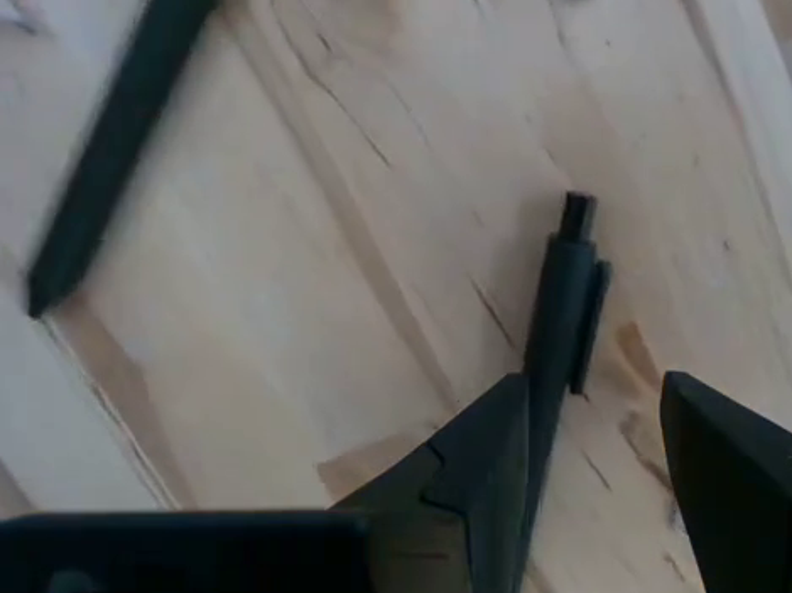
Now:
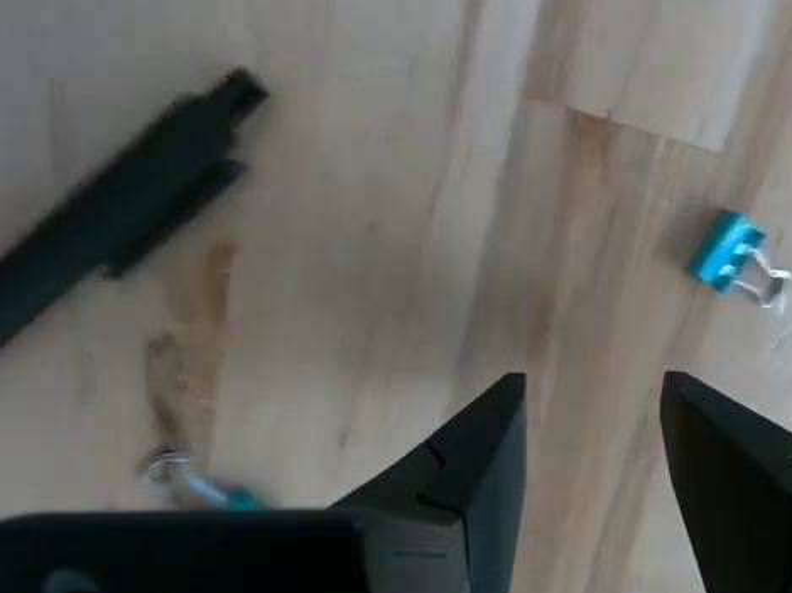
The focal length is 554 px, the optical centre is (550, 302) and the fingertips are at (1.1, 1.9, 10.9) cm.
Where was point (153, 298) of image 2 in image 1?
[606, 391]
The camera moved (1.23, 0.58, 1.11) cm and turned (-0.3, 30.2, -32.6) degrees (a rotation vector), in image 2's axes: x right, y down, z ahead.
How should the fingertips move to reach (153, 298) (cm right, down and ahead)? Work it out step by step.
In image 1: (606, 391)
Lens distortion: small
With the camera's turn undone = (606, 391) rotated by (0.3, -30.2, 32.6) degrees = (249, 327)
Parallax in x = 249 − 153 = 96 px
Pixels from centre = 249 − 550 = -301 px
Depth = (focal length × move right − pixels from centre × move ahead) ÷ parallax = (554 × 1.23 − (-301) × 1.11) ÷ 96 = (681.42 − (-334.11)) ÷ 96 = 1015.53 ÷ 96 = 10.6 cm
Right of the camera = (x − centre x) × depth ÷ focal length = (153 − 550) × 10.6 ÷ 554 = -7.6 cm
Down from the camera = (y − centre y) × depth ÷ focal length = (298 − 302) × 10.6 ÷ 554 = -0.1 cm
From the fingertips = (right, down, depth) − fingertips = (-7.6, -0.1, 10.6) − (1.1, 1.9, 10.9) = (-8.7, -2.0, -0.3) cm
Would the fingertips close on that exact spot? no
